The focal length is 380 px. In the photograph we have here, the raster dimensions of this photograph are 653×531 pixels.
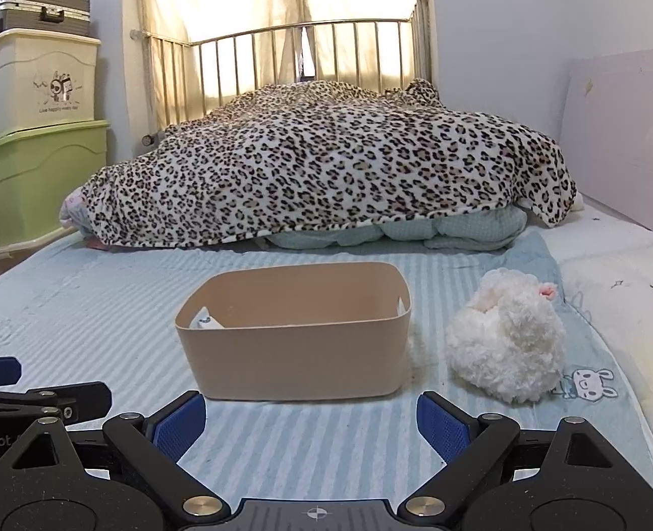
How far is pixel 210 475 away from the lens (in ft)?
1.130

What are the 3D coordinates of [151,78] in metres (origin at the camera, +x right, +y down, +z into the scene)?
(-0.932, -1.042, 1.715)

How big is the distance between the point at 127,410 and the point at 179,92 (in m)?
2.117

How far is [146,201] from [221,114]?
34.20 inches

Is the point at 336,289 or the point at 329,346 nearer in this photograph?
the point at 329,346

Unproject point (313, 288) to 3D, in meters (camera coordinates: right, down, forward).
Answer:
(-0.022, 0.037, 0.607)

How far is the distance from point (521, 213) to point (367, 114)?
48.4 cm

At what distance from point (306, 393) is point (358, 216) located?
1.857ft

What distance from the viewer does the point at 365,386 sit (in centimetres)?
44.0

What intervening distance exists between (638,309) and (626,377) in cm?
12.1

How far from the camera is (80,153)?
4.553ft

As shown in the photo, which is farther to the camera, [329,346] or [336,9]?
[336,9]

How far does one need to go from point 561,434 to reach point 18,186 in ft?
5.249

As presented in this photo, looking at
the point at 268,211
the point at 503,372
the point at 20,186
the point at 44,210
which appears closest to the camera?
the point at 503,372

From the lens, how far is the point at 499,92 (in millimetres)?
1338

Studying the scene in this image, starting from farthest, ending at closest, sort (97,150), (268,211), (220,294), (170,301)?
(97,150) → (268,211) → (170,301) → (220,294)

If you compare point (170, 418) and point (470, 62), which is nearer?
point (170, 418)

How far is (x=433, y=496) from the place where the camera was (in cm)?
5.6

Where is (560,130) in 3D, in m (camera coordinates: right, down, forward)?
(1.005, -0.610, 1.330)

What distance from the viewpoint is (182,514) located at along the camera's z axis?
0.162 feet

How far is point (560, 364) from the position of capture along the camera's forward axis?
1.282ft

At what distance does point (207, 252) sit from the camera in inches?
39.56

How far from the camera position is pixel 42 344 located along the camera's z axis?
1.904 ft
